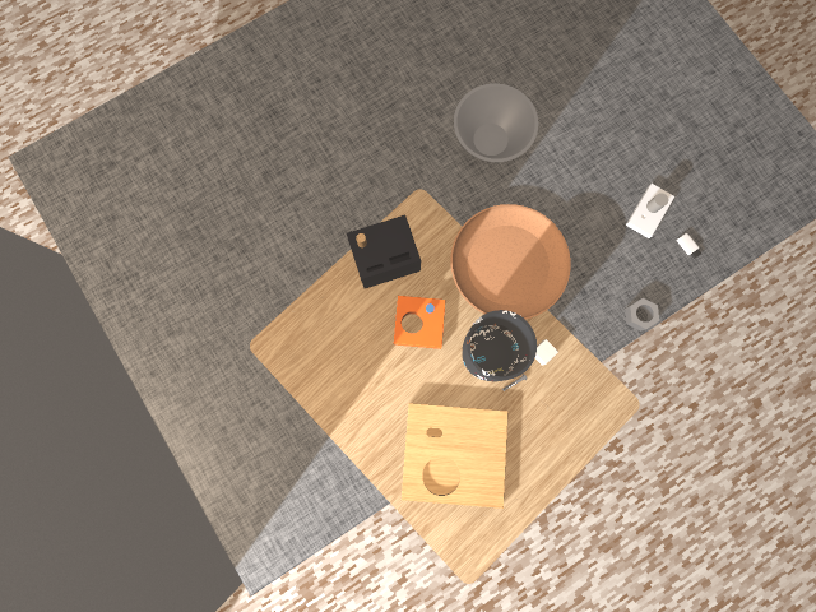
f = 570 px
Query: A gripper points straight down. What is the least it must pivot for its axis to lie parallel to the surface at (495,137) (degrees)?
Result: 90
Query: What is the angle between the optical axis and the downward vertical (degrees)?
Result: 10
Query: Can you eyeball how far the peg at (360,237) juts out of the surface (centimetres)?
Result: 2.5
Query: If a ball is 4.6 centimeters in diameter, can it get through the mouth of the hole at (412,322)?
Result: No.
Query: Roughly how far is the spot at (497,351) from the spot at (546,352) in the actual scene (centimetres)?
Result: 6.6
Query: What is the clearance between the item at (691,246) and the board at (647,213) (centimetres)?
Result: 3.5
